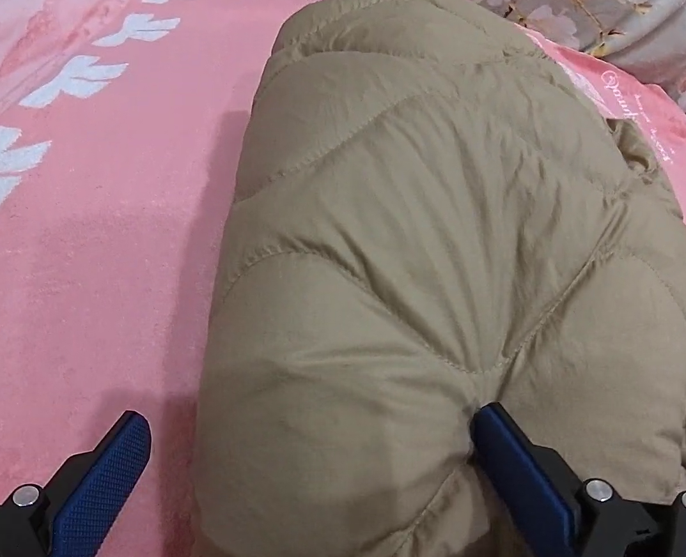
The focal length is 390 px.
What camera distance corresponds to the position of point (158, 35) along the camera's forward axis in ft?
1.222

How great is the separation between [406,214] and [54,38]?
526mm

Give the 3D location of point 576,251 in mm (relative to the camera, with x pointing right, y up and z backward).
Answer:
(80, 10, -118)

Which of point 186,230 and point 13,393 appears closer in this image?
point 13,393

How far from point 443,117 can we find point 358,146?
35mm

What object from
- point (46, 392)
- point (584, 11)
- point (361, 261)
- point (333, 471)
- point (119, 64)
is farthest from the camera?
point (584, 11)

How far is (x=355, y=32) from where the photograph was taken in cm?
17.0

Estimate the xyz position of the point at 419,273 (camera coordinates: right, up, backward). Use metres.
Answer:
(0.021, 0.002, -0.107)

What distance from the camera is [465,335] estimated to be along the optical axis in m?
0.107

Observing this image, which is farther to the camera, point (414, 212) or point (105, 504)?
point (414, 212)

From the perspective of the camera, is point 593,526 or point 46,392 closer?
point 593,526

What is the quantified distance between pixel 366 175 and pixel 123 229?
0.146 meters

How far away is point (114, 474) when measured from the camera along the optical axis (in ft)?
0.253

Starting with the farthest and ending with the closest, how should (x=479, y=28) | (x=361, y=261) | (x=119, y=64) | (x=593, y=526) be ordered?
(x=119, y=64), (x=479, y=28), (x=361, y=261), (x=593, y=526)

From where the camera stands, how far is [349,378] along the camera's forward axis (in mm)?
92

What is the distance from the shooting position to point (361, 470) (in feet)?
0.274

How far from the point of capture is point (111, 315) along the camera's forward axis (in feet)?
0.522

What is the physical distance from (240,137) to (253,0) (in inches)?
14.76

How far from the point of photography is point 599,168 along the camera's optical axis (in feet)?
0.444

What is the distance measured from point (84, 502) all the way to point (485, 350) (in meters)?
0.111

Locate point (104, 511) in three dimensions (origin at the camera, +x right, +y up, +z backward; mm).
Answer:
(-56, -56, -69)

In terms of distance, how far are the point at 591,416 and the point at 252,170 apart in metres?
0.140

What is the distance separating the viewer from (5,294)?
0.150 meters
